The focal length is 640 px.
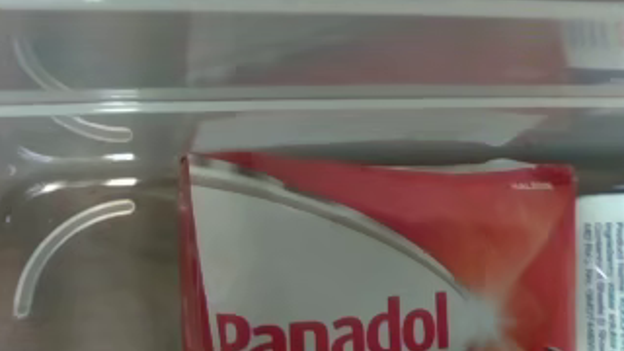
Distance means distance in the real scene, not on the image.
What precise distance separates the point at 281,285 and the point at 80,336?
63mm

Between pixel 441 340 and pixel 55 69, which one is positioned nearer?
pixel 441 340

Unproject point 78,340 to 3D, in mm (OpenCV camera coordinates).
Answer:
(-47, 34, 140)

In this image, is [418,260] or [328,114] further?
[328,114]

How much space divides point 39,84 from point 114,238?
3.5 centimetres

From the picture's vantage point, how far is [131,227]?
0.465ft

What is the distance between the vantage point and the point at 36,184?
0.14 metres

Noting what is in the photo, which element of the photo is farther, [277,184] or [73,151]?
[73,151]

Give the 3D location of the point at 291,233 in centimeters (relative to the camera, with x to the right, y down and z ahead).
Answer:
(-0.3, 0.9, 9.8)

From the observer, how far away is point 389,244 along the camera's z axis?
0.333 feet

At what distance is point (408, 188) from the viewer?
0.10 m

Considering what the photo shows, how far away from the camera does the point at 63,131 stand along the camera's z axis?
0.466 feet

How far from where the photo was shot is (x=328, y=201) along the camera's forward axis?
10.1 cm

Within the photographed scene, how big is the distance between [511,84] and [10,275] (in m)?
0.12

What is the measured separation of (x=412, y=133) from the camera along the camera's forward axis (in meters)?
0.14

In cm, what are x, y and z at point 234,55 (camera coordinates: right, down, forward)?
(-1.6, -2.6, 14.4)

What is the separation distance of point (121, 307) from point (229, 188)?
5.7 cm

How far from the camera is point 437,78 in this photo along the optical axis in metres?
0.15

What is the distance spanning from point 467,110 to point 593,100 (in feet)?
0.11

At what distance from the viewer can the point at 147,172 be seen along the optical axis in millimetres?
142
